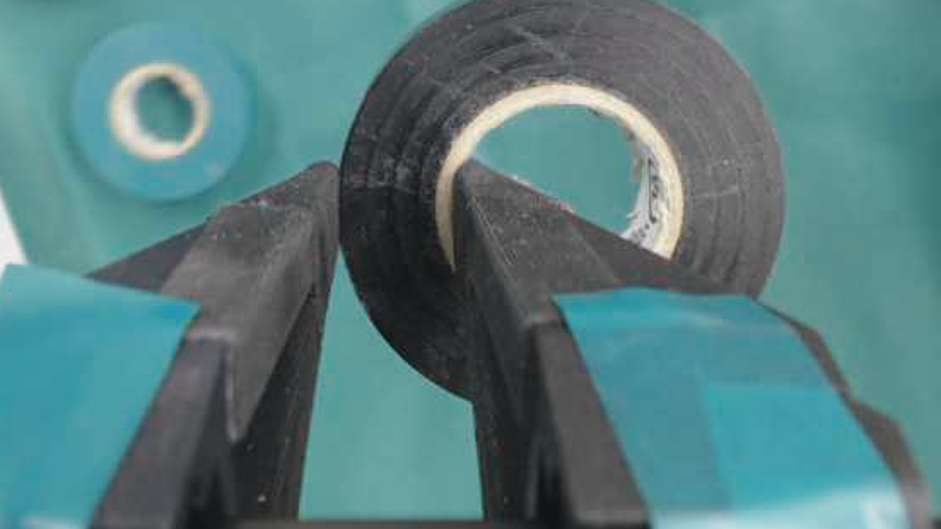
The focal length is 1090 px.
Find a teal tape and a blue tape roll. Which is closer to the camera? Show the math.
Teal tape: pixel (757, 470), depth ~ 7.4 cm
Blue tape roll: pixel (180, 45), depth ~ 43.6 cm
Comparison: 7.4 < 43.6
Closer: teal tape
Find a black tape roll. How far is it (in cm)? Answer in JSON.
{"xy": [543, 40], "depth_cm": 15.1}
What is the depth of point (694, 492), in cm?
7.2
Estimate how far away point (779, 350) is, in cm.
9.0
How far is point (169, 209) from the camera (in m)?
0.461
